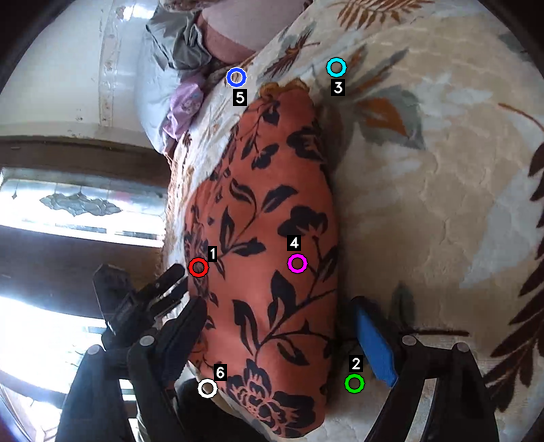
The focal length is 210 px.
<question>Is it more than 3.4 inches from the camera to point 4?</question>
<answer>yes</answer>
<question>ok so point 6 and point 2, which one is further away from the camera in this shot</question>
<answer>point 6</answer>
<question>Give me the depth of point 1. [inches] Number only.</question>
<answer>8.8</answer>
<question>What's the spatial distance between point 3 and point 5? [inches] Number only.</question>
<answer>13.9</answer>
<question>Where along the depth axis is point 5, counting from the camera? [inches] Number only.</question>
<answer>15.2</answer>
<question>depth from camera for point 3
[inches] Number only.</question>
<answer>6.0</answer>
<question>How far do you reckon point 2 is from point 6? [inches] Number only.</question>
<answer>11.7</answer>
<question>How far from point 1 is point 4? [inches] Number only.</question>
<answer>5.9</answer>
